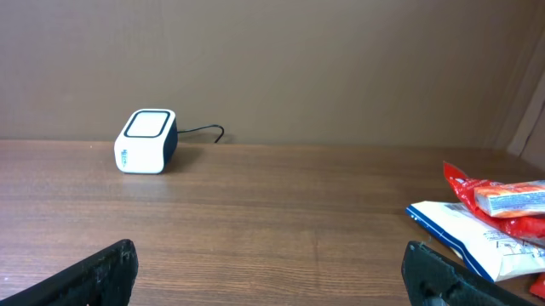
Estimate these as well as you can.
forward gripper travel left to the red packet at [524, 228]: 16 cm
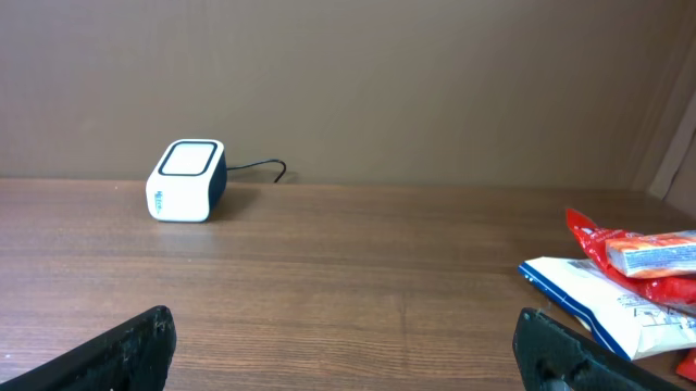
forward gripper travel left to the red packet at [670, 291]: 16 cm
